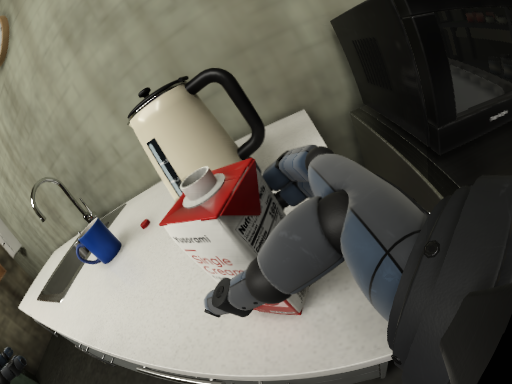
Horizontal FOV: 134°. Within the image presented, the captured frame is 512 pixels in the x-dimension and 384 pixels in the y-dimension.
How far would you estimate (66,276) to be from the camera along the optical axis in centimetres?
77.0

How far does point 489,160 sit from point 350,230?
14.69 inches

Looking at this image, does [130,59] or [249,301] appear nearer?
[249,301]

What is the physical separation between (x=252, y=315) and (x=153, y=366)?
14.3 centimetres

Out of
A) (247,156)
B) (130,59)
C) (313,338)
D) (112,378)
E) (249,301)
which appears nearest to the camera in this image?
(249,301)

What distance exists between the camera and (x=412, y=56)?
0.690 feet

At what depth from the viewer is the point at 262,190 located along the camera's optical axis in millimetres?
140

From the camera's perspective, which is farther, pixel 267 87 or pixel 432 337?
pixel 267 87

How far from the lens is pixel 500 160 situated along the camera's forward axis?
186 mm

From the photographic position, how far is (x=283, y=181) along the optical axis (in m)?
0.158

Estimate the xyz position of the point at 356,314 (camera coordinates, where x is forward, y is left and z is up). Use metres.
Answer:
(0.137, -0.076, -0.093)

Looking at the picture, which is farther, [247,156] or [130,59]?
[130,59]

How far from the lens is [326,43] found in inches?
19.29

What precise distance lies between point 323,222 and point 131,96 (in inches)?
29.96

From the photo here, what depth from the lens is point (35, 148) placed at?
0.719 meters

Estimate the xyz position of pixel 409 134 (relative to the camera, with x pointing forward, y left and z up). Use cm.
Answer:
(36.2, -31.4, 11.8)

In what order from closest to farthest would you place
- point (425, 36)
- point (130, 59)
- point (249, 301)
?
point (249, 301)
point (425, 36)
point (130, 59)

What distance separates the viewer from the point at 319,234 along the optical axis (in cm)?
6.9

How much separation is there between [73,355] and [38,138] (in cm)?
248.6

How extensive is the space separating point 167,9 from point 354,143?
0.717 meters

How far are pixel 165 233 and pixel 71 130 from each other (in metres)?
0.735

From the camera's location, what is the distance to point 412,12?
0.503 feet

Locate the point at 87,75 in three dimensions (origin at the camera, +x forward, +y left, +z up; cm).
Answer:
(54.6, 60.7, 41.9)
